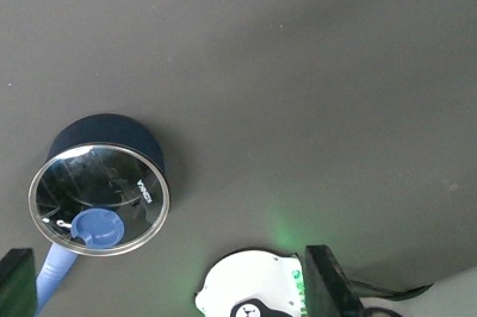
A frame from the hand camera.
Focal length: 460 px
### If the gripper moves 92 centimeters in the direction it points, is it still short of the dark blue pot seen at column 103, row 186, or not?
no

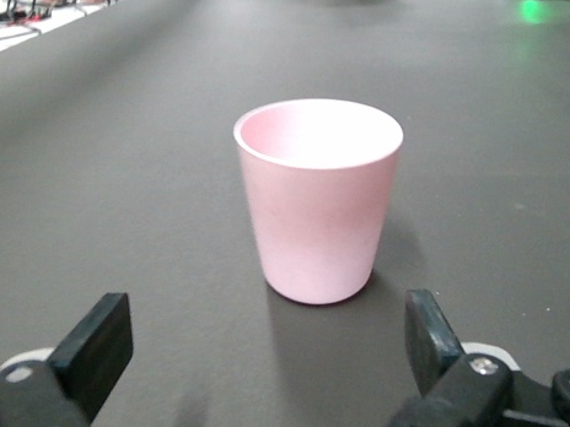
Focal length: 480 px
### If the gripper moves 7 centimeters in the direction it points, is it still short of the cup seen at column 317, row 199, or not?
no

